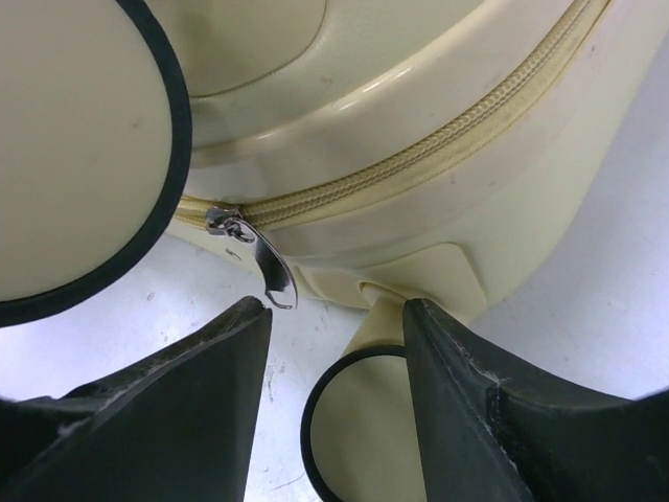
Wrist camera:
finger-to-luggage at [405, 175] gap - 5.6 cm
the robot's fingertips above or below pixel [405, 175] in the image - below
